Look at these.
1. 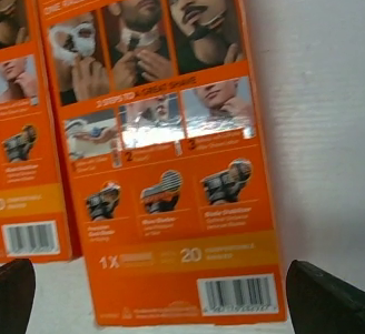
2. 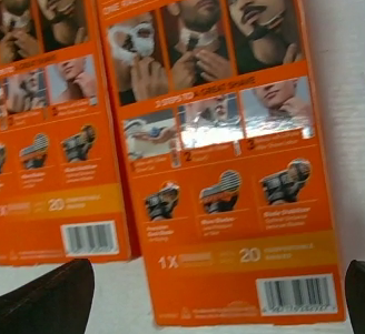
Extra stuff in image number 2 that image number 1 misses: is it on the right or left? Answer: left
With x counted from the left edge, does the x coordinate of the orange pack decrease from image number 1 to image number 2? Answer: no
